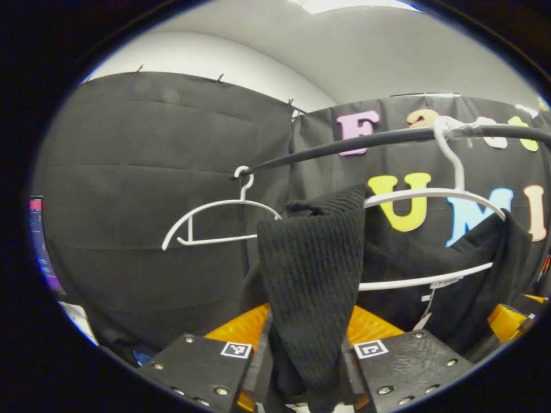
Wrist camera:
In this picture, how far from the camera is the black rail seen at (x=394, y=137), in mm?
193 millimeters.
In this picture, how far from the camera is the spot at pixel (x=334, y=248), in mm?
84 millimeters.
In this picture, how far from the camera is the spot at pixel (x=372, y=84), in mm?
2266 millimeters.
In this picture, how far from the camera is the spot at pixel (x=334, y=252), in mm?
83 millimeters.
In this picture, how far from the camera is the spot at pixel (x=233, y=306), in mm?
917 millimeters.
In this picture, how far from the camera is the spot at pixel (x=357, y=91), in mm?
2662 millimeters.
